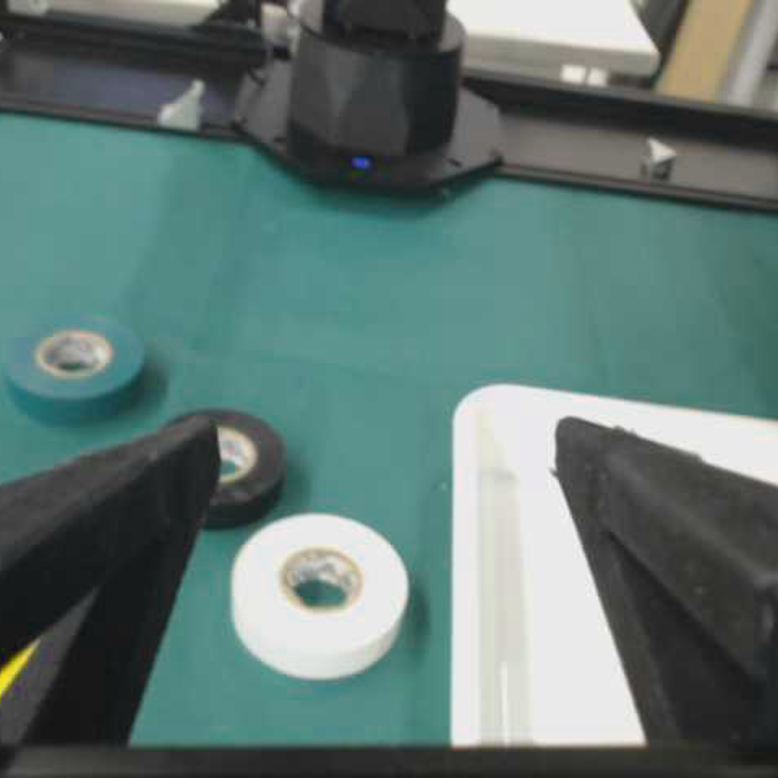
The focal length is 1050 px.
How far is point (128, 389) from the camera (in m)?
0.543
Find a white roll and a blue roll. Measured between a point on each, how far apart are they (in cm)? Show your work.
White roll: at (313, 641), depth: about 43.3 cm
Blue roll: at (72, 371), depth: about 54.1 cm
Offset in the image plane: about 17.6 cm
Depth offset = 54.1 - 43.3 = 10.8 cm
Total distance = sqrt(offset in the image plane^2 + depth offset^2) = sqrt(17.6^2 + 10.8^2) = 20.6 cm
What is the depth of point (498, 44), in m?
1.146
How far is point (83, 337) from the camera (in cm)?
56.2
